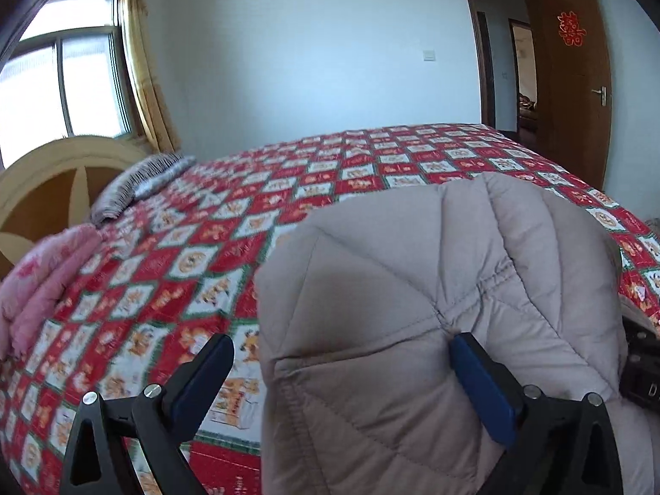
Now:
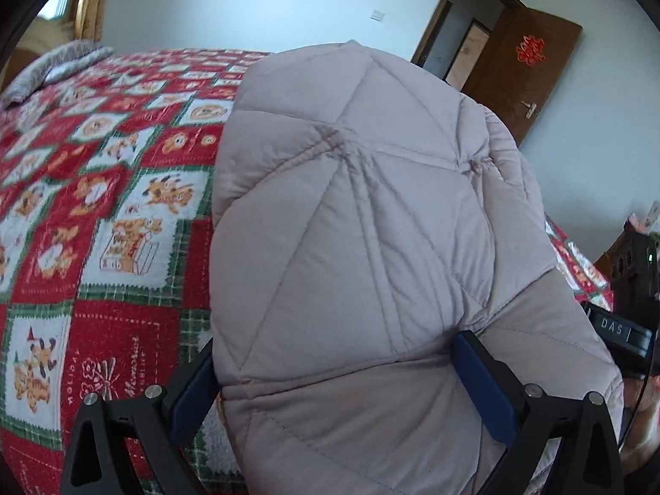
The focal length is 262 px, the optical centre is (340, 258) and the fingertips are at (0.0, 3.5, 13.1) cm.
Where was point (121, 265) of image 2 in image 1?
[227, 419]
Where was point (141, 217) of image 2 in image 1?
[240, 376]
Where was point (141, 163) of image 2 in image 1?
[235, 313]
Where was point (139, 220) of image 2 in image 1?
[238, 379]
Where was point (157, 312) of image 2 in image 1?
[256, 460]
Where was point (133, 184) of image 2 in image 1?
[231, 337]
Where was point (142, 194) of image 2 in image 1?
[240, 348]
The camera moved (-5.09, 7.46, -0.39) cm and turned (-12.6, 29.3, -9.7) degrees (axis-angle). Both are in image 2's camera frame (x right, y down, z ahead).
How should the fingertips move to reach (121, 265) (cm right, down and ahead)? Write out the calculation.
Same point in image 1: (227, 419)
Lens distortion: too large to triangulate
Depth by eye ≈ 13.1 cm
Right of the camera ≈ -14.9 cm
Down from the camera ≈ 0.5 cm
From the fingertips = (right, down, depth) - fingertips = (-14.9, 0.5, 13.1) - (0.0, 3.5, 13.1) = (-14.9, -3.0, 0.0) cm
If I closed now, would that point be between the fingertips? no
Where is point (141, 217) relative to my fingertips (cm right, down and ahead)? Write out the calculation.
Same point in image 1: (240, 376)
Lens distortion: too large to triangulate
Depth by eye ≈ 15.9 cm
Right of the camera ≈ -15.6 cm
Down from the camera ≈ -3.2 cm
From the fingertips = (right, down, depth) - fingertips = (-15.6, -3.2, 15.9) - (0.0, 3.5, 13.1) = (-15.6, -6.7, 2.8) cm
If I closed now, would that point be between the fingertips? no
